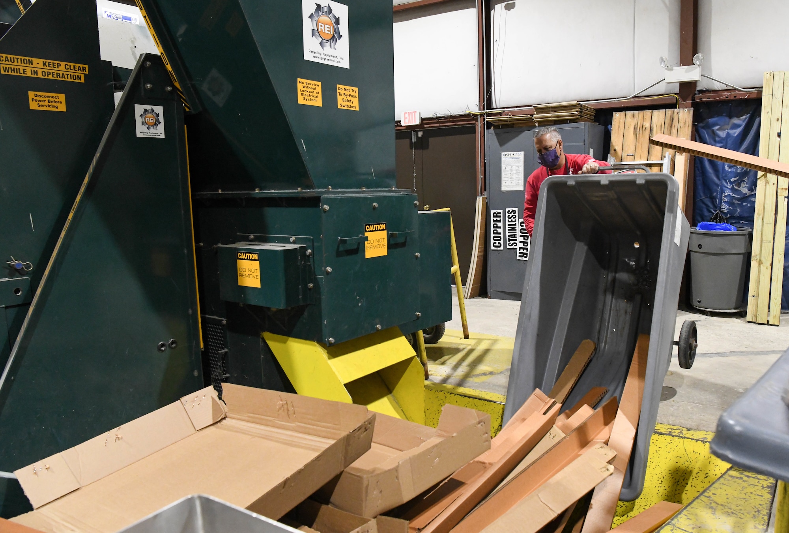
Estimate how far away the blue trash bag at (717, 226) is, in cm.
519.9
